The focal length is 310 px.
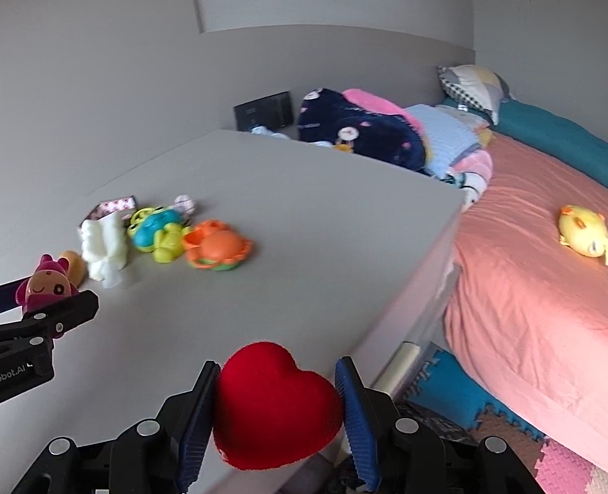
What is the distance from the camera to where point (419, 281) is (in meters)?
0.285

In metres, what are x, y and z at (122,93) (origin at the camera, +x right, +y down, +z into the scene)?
(-0.299, -0.279, 0.420)

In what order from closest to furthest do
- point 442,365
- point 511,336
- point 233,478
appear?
point 233,478 → point 511,336 → point 442,365

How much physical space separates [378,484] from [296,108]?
81.1cm

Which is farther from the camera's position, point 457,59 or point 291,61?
point 457,59

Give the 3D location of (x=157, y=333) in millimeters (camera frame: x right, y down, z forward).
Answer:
(-110, 63, 208)

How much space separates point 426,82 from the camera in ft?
4.385

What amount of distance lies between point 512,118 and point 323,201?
1690 mm

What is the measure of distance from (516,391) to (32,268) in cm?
113.1

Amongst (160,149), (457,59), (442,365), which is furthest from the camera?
(457,59)

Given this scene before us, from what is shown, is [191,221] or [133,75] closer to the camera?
[191,221]

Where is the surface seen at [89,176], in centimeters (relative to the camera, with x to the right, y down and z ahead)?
(-36.2, -13.7, 43.1)

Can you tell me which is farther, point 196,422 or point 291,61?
point 291,61

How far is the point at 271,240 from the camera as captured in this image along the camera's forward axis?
0.940ft

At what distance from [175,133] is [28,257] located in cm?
35.1

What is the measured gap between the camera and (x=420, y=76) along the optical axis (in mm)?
1262

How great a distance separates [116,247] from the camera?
0.260 metres

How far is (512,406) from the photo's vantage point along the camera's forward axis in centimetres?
70.3

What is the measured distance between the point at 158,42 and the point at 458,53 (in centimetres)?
200.0

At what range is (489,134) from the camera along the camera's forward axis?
4.214ft

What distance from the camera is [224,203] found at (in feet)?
1.141

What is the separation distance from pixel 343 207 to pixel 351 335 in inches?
6.25

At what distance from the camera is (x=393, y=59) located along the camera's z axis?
1.033 m
